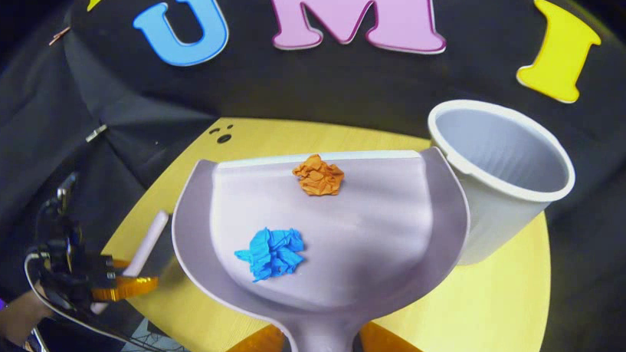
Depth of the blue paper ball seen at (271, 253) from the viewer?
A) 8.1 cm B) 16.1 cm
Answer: B
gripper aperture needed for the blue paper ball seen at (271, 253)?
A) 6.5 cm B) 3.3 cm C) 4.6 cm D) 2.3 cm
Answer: C
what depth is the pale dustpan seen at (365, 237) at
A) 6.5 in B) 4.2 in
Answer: A
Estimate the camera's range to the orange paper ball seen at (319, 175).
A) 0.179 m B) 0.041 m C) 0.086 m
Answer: A
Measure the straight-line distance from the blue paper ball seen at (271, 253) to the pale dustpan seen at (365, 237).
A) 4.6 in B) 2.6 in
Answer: B
